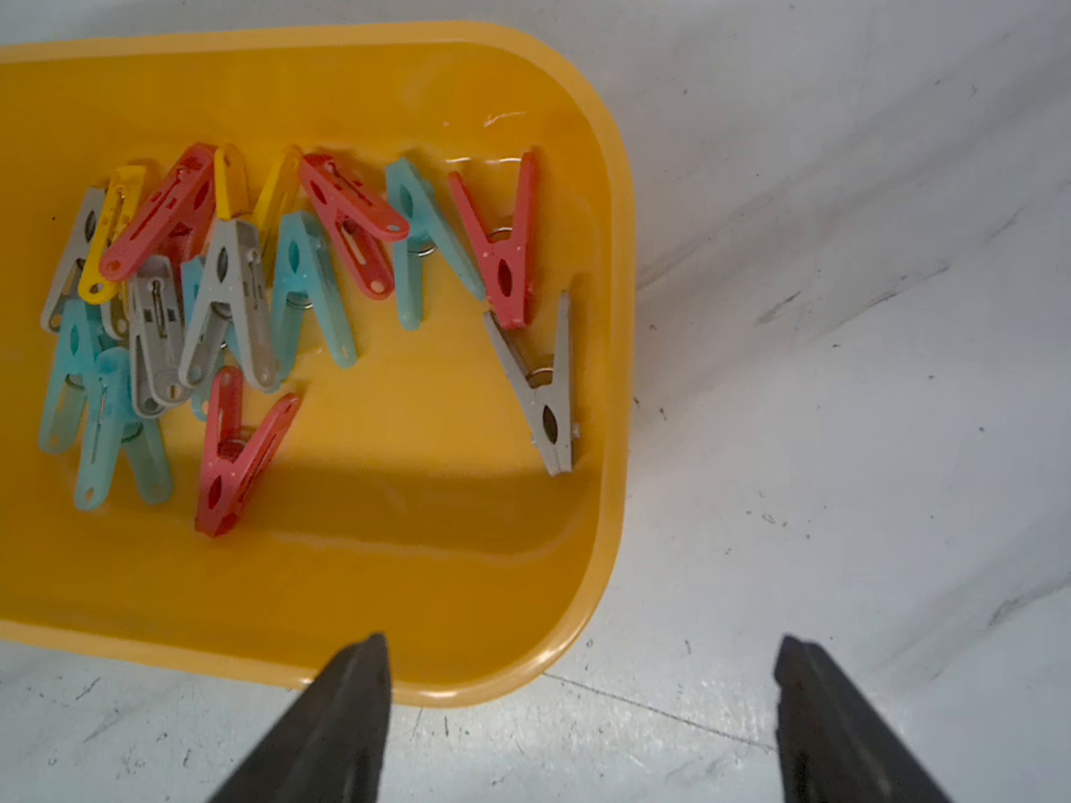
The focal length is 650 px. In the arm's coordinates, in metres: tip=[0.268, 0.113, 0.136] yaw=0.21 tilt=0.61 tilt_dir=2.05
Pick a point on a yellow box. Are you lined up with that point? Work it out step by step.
Yellow box: at (410, 529)
Where the gripper would land if lowered straight down: (656, 521)
Error right in the picture ≈ -0.087 m
Error up in the picture ≈ -0.007 m
Picture right, in the arm's axes = (cos(yaw), sin(yaw)) = (cos(0.21), sin(0.21)) = (0.978, 0.208)
Picture up, in the arm's axes = (-sin(yaw), cos(yaw)) = (-0.208, 0.978)
Move = error right * picture right + error up * picture up = -0.087 * (0.978, 0.208) + (-0.007) * (-0.208, 0.978) = (-0.084, -0.025) m
Target = tip + move = (0.268, 0.113) + (-0.084, -0.025) = (0.184, 0.088) m
Distance to move = sqrt((-0.084)^2 + (-0.025)^2) = 0.088 m
Lined up (within 0.02 m)? 0.088 >= 0.02, so no
